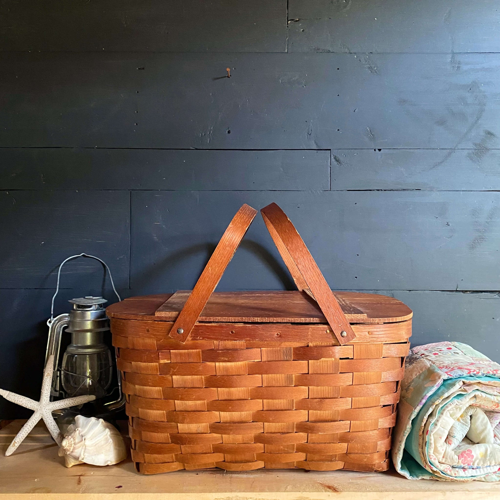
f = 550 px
[request] What margin of depth does the spot at pixel (x=131, y=283) have over the basket wooden lid at (x=264, y=308)?
[reply] The camera's distance to the spot at pixel (x=131, y=283) is greater than its distance to the basket wooden lid at (x=264, y=308) by 7.0 inches.
[request] What margin of depth does the vintage oil lantern at (x=84, y=357) have over the spot at pixel (x=324, y=404)?
[reply] The camera's distance to the vintage oil lantern at (x=84, y=357) is greater than its distance to the spot at pixel (x=324, y=404) by 5.9 inches.
[request] What margin of depth does the spot at pixel (x=32, y=199) have over the wicker picnic basket at (x=262, y=368)?
[reply] The camera's distance to the spot at pixel (x=32, y=199) is greater than its distance to the wicker picnic basket at (x=262, y=368) by 9.1 inches.
